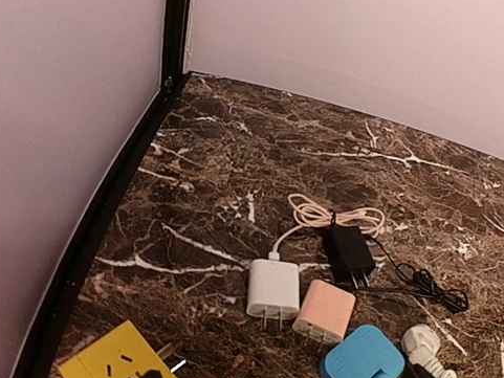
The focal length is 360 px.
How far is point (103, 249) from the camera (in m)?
0.30
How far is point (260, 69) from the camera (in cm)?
55.8
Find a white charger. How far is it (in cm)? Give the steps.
Pixel: (272, 296)
Opposite edges: (249, 285), (299, 288)
Size in the image = sqrt((299 - 249)^2 + (288 - 285)^2) = 50 px
Physical size ≈ 4.2 cm
Distance = focal length * physical size / size in the image = 360 * 4.2 / 50 = 30.2 cm
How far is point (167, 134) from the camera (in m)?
0.42
